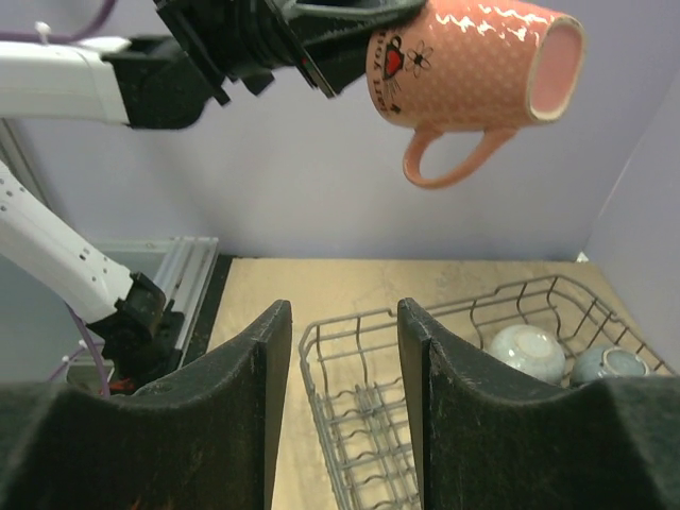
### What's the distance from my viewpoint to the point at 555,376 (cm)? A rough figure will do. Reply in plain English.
The z-distance from the camera to the point at 555,376 is 52 cm.

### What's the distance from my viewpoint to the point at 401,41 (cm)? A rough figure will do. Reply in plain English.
The z-distance from the camera to the point at 401,41 is 20 cm.

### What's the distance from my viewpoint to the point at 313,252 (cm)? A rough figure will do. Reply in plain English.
The z-distance from the camera to the point at 313,252 is 84 cm.

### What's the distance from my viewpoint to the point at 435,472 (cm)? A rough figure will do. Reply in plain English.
The z-distance from the camera to the point at 435,472 is 9 cm.

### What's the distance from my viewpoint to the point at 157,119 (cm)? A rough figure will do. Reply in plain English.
The z-distance from the camera to the point at 157,119 is 33 cm.

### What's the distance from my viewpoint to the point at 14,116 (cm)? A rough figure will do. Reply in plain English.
The z-distance from the camera to the point at 14,116 is 34 cm.

